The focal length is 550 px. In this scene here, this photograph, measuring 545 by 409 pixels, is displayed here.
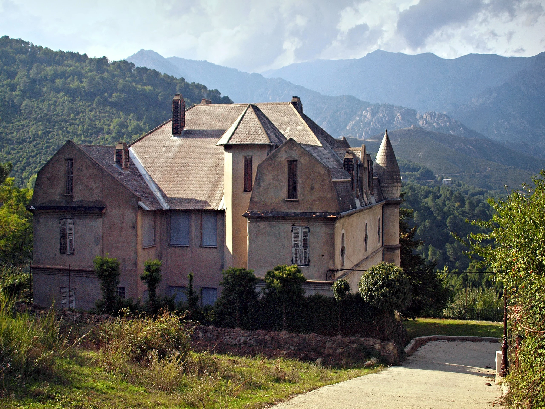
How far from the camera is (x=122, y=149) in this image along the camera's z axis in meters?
34.4

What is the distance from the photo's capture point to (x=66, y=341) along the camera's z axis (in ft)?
61.1

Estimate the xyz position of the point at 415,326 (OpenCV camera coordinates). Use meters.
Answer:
(10.68, 9.09, 40.97)

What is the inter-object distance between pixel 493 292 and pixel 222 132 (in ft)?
117

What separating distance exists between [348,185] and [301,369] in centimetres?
1238

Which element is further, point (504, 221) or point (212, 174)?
point (212, 174)

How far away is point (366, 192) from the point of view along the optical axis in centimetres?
3578

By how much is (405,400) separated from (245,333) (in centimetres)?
1053

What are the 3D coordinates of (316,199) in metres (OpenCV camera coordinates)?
(2.27, -0.24, 28.28)

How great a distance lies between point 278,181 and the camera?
28859mm

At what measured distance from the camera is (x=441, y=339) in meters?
35.5

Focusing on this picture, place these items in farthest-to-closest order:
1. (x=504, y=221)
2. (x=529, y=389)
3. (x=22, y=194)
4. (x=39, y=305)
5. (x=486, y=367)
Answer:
(x=22, y=194), (x=39, y=305), (x=486, y=367), (x=504, y=221), (x=529, y=389)

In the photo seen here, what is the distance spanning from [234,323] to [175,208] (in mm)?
9872

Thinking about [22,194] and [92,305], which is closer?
[92,305]

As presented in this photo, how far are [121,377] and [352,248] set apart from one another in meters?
18.1

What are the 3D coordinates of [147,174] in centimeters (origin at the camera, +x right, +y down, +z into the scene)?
(-823, -200, 3609)

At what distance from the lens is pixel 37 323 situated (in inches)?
696

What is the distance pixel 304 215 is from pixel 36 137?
59.6 meters

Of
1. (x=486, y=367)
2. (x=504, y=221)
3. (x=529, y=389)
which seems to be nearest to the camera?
(x=529, y=389)

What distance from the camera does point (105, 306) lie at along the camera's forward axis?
27.1 m

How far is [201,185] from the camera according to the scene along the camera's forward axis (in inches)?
1366

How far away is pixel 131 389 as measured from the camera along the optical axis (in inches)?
616

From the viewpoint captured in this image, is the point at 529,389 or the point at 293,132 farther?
the point at 293,132
